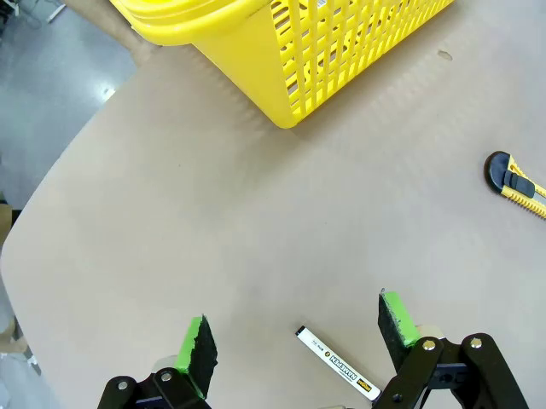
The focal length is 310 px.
depth of the spot at column 310, row 183 - 252 millimeters
camera range to the spot at column 287, row 291 - 244 millimeters
dist the spot at column 288, row 246 to the spot at column 296, row 160 - 72 millimeters
depth at the spot at column 511, row 125 - 221 millimeters
camera depth of the spot at column 288, row 246 - 249 millimeters
the spot at column 310, row 183 / the spot at column 287, row 291 distance - 90 millimeters
the spot at column 321, row 317 depth value - 235 millimeters
